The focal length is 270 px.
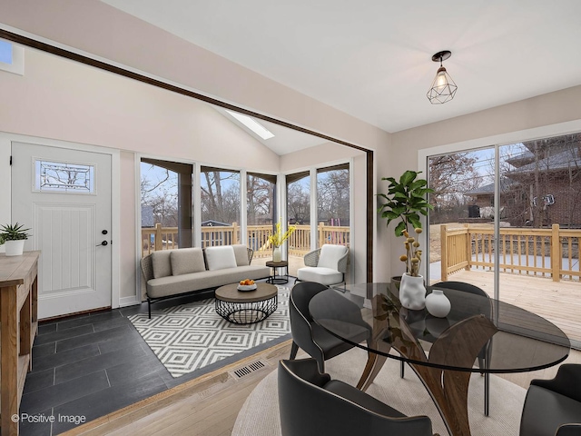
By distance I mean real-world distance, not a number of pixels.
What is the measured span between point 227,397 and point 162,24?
106 inches

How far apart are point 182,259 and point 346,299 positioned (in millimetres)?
2931

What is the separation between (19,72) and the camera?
312 cm

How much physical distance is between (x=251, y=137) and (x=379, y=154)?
259 cm

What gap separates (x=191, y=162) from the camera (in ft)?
15.4

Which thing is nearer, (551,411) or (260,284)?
(551,411)

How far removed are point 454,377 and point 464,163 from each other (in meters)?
3.06

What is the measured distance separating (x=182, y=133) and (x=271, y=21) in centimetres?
305

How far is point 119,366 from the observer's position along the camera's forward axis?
2352 mm

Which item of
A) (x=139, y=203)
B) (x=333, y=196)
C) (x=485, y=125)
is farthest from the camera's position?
(x=333, y=196)

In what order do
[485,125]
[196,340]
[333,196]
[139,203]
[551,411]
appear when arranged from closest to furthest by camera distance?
1. [551,411]
2. [196,340]
3. [485,125]
4. [139,203]
5. [333,196]

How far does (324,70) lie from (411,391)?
108 inches

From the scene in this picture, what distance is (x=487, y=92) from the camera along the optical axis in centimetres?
292

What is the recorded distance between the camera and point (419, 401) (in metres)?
1.89

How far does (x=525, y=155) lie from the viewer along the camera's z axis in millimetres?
3121

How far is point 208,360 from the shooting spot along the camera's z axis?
2.45 meters

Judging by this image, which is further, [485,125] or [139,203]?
[139,203]

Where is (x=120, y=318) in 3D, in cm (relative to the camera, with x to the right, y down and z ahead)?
(-215, 127, 345)

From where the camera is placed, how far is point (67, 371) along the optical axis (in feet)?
7.48

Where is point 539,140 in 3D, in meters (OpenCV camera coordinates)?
(2.75, -0.86, 3.02)

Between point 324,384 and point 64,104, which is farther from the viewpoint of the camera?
point 64,104

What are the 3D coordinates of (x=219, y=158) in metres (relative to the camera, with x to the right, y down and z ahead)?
(-1.29, -1.08, 4.96)

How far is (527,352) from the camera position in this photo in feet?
4.23
